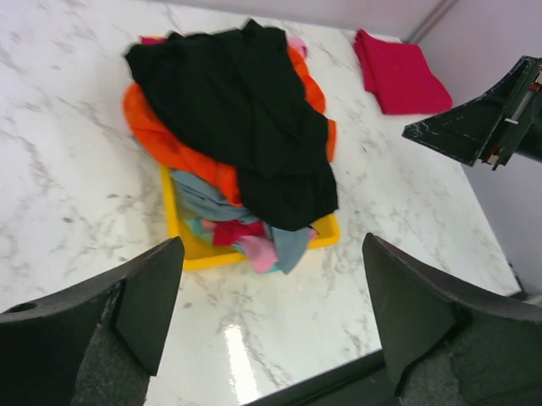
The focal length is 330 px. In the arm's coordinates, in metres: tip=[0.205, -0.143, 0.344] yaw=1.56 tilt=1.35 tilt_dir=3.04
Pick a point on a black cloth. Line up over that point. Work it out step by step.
Black cloth: pixel (226, 90)
Where the gripper would land: (178, 324)
Offset right in the image ~ 0.003 m
Offset up in the image ~ 0.241 m
Image right, in the arm's axes = (cos(yaw), sin(yaw)) = (cos(1.56), sin(1.56)) = (0.011, 1.000)
Image up, in the arm's axes = (-sin(yaw), cos(yaw)) = (-1.000, 0.011)
Move = offset right * image right + offset up * image up = 0.003 * (0.011, 1.000) + 0.241 * (-1.000, 0.011) = (-0.241, 0.006) m
New position = tip + move = (0.205, -0.143) + (-0.241, 0.006) = (-0.036, -0.137) m
Length of the move = sqrt((-0.241)**2 + 0.006**2) = 0.241 m
Lined up before moving (within 0.02 m)? 0.241 >= 0.02, so no
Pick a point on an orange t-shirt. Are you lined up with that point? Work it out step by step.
Orange t-shirt: pixel (164, 147)
Where the gripper would land: (178, 324)
Offset right in the image ~ -0.053 m
Offset up in the image ~ 0.194 m
Image right, in the arm's axes = (cos(yaw), sin(yaw)) = (cos(1.56), sin(1.56)) = (0.011, 1.000)
Image up, in the arm's axes = (-sin(yaw), cos(yaw)) = (-1.000, 0.011)
Move = offset right * image right + offset up * image up = -0.053 * (0.011, 1.000) + 0.194 * (-1.000, 0.011) = (-0.195, -0.051) m
New position = tip + move = (0.205, -0.143) + (-0.195, -0.051) = (0.010, -0.194) m
Length of the move = sqrt((-0.195)**2 + (-0.051)**2) = 0.202 m
Lined up (within 0.02 m)? 0.202 >= 0.02, so no
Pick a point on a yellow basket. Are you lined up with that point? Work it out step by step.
Yellow basket: pixel (328, 227)
Where the gripper would land: (178, 324)
Offset right in the image ~ 0.198 m
Offset up in the image ~ 0.142 m
Image right, in the arm's axes = (cos(yaw), sin(yaw)) = (cos(1.56), sin(1.56)) = (0.011, 1.000)
Image up, in the arm's axes = (-sin(yaw), cos(yaw)) = (-1.000, 0.011)
Move = offset right * image right + offset up * image up = 0.198 * (0.011, 1.000) + 0.142 * (-1.000, 0.011) = (-0.140, 0.200) m
New position = tip + move = (0.205, -0.143) + (-0.140, 0.200) = (0.065, 0.057) m
Length of the move = sqrt((-0.140)**2 + 0.200**2) = 0.244 m
Lined up (within 0.02 m)? 0.244 >= 0.02, so no
